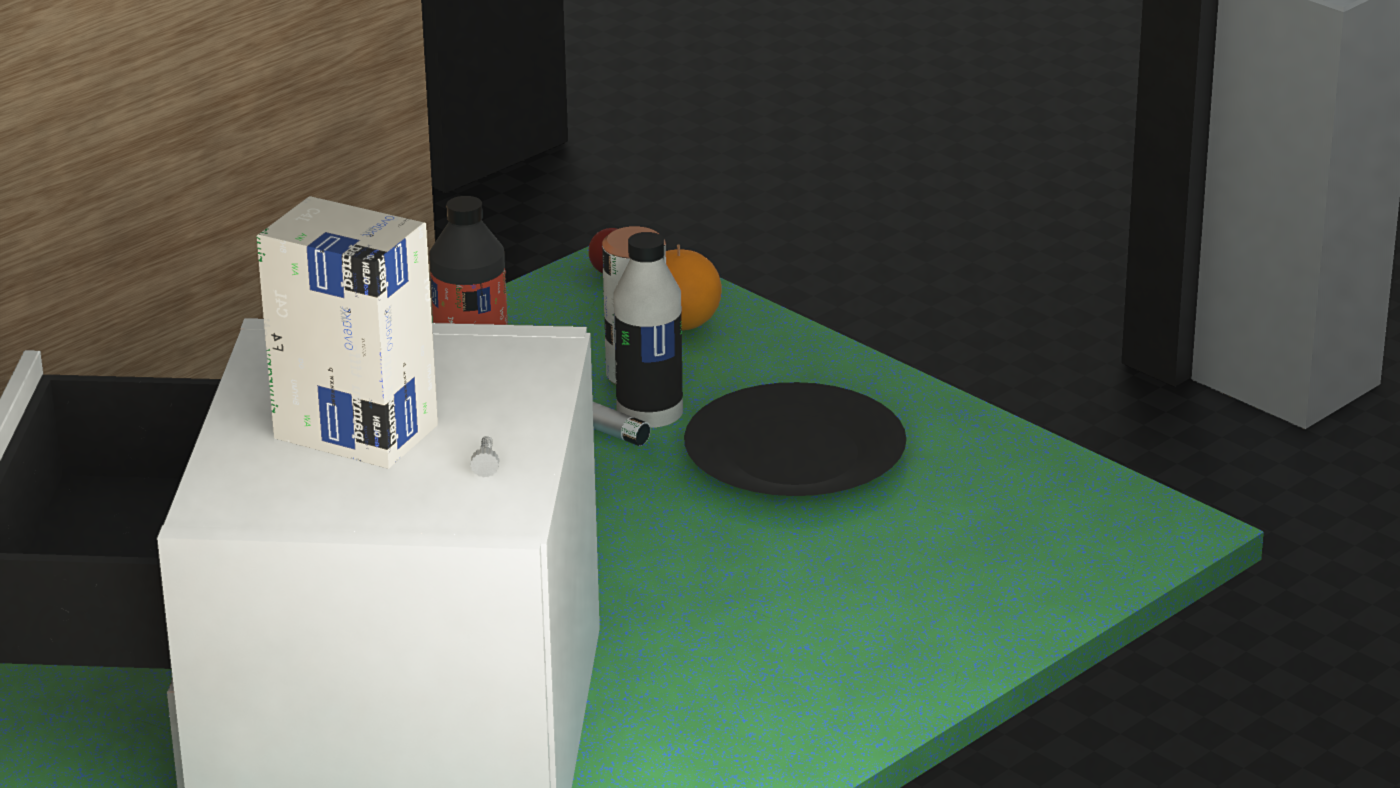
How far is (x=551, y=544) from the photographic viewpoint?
2.211 meters

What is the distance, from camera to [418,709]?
224.5cm

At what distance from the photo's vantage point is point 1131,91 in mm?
5166

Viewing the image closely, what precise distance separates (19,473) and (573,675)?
41.7 centimetres

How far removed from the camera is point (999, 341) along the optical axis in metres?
4.488

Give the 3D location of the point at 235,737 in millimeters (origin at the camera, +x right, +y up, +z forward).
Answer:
(-314, -232, 2268)

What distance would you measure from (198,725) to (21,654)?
13.1cm

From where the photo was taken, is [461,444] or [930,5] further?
[930,5]

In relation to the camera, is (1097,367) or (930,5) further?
(930,5)

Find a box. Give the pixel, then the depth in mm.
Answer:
(348, 330), 2222 mm

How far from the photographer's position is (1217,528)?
104.99 inches

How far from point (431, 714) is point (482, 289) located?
67.6 cm

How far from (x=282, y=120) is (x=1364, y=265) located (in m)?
1.631

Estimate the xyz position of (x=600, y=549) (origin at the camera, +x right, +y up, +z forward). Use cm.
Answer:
(-7.9, -12.3, 265.0)

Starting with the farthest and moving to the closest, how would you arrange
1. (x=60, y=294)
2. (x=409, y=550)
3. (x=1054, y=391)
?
(x=1054, y=391) → (x=60, y=294) → (x=409, y=550)

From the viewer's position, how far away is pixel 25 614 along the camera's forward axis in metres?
2.260

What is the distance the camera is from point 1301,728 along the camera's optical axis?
3719 millimetres

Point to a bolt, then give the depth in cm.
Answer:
(485,459), 224.6 cm

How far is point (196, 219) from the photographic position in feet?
10.293
